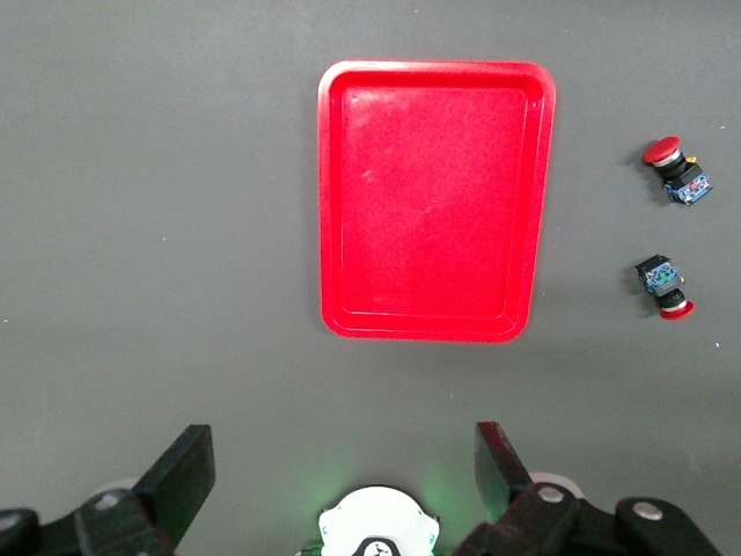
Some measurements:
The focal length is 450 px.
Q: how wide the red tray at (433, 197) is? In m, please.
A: 0.268 m
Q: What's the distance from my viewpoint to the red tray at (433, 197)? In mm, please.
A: 557 mm
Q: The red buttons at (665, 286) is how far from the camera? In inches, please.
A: 21.4 in
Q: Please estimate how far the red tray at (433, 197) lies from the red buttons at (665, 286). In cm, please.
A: 30.2 cm
